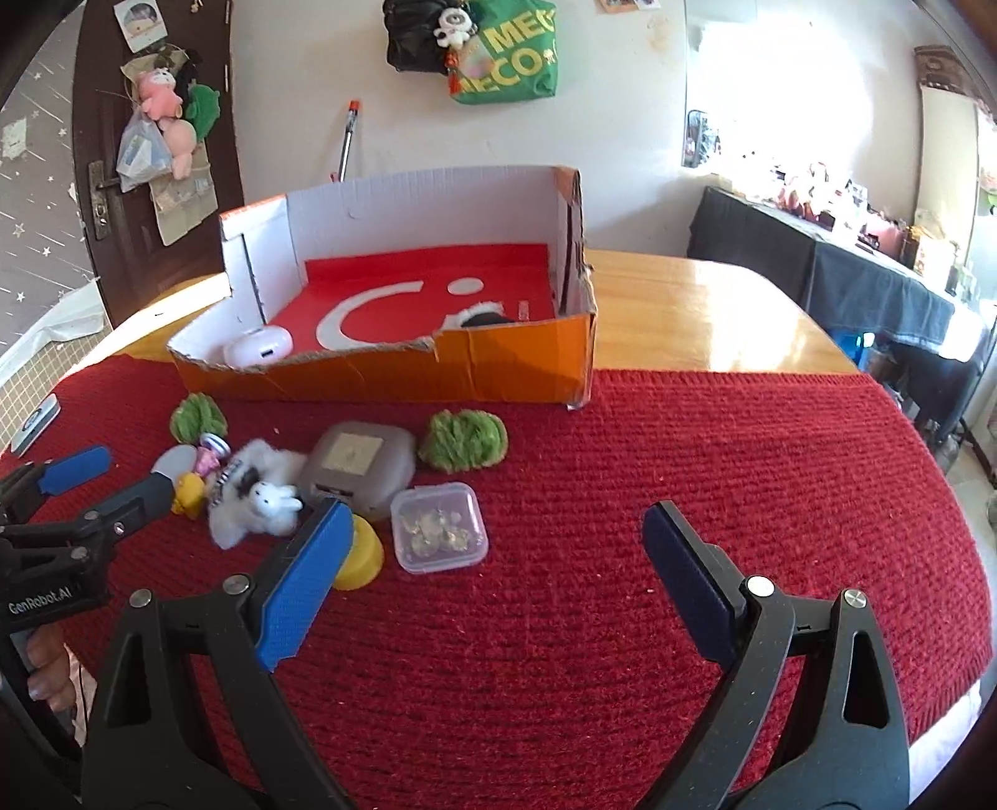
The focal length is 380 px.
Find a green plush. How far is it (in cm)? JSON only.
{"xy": [468, 440], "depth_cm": 16.3}
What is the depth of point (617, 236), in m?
1.10
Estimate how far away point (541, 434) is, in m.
0.19
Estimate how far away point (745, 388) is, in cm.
21.7
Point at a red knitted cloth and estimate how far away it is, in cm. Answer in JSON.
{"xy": [545, 676], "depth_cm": 10.5}
